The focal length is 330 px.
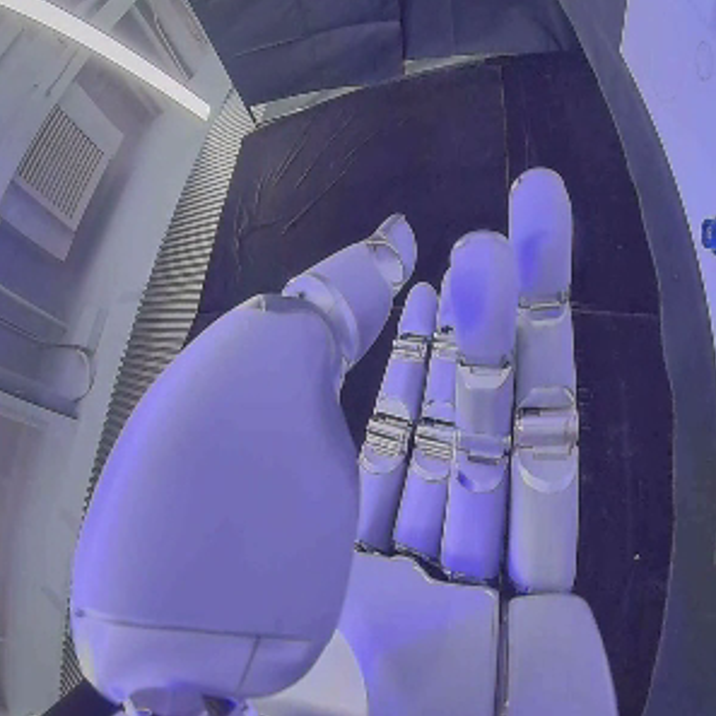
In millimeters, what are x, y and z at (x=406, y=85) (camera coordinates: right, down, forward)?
(190, -794, 1043)

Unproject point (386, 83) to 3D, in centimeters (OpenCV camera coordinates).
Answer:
(12.4, -83.1, 108.1)

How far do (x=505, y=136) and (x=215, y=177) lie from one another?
3.893 ft

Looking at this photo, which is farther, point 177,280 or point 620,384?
point 177,280

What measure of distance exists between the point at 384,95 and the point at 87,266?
167.0cm

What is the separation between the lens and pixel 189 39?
1949mm

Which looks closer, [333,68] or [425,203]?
[425,203]

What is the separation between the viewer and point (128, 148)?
5.185 ft

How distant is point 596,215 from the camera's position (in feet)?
2.310

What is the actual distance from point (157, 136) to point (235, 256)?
141.6 centimetres

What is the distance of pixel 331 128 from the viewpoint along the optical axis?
1096 mm

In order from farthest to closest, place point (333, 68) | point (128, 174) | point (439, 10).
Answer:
point (128, 174)
point (333, 68)
point (439, 10)

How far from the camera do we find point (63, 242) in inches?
49.95

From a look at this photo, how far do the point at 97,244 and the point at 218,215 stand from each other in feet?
3.077

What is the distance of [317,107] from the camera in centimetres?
117.2

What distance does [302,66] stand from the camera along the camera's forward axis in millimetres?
1073

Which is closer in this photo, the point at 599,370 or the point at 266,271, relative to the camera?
the point at 599,370

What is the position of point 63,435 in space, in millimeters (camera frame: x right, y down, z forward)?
(-1342, 285, 1106)

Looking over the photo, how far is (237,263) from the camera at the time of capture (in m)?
1.038

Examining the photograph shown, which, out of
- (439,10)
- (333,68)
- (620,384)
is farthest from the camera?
(333,68)

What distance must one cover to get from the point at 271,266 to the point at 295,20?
740 millimetres

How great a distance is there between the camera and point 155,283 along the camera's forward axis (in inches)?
47.46

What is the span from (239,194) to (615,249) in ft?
4.075
